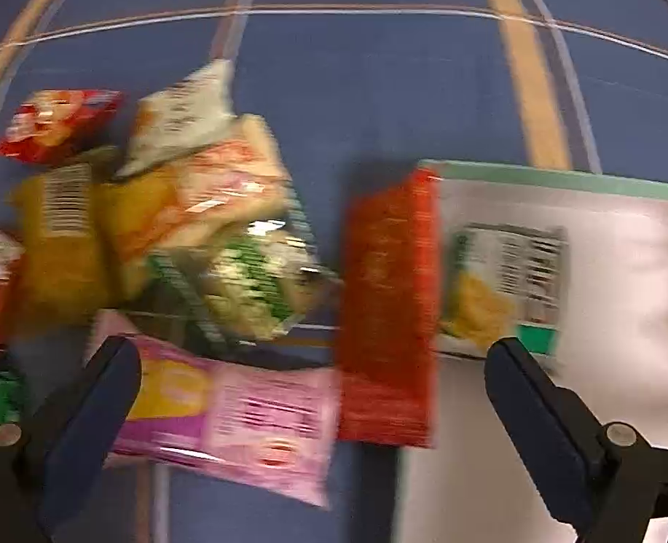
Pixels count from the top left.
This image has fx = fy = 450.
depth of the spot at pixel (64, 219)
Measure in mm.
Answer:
184 mm
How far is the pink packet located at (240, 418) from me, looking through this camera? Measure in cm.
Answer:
15.9 cm
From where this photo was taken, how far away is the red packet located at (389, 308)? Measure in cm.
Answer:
17.9 cm
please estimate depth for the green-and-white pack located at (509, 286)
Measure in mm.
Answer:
187 mm
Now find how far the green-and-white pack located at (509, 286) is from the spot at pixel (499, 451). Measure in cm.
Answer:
7.7 cm
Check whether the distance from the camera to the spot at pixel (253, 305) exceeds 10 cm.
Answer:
yes
